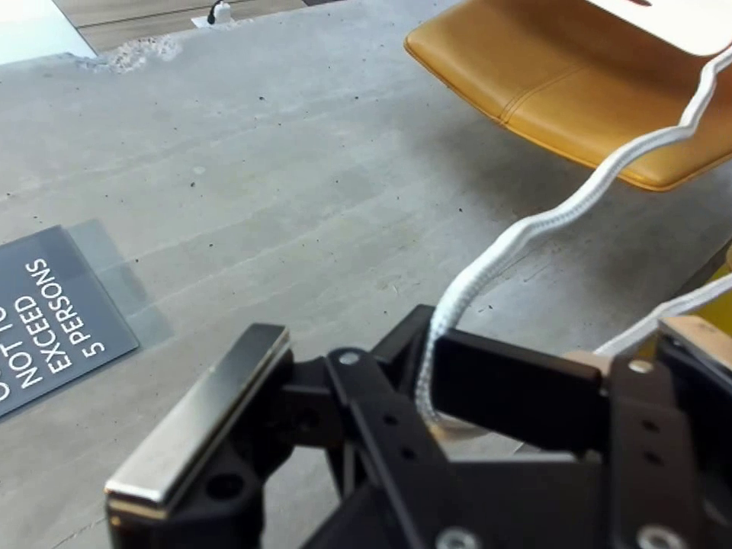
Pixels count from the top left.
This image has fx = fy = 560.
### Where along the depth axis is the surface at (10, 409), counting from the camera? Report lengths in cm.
Roughly 47.3 cm from the viewpoint.

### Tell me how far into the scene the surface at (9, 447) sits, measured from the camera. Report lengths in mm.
459 mm or so.

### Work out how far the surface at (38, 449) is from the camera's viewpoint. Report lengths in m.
Around 0.464 m.

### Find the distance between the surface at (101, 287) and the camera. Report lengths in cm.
About 56.4 cm from the camera.

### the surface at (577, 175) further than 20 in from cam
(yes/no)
Yes.

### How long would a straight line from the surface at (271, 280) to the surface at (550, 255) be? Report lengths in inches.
I'd say 15.0 in.

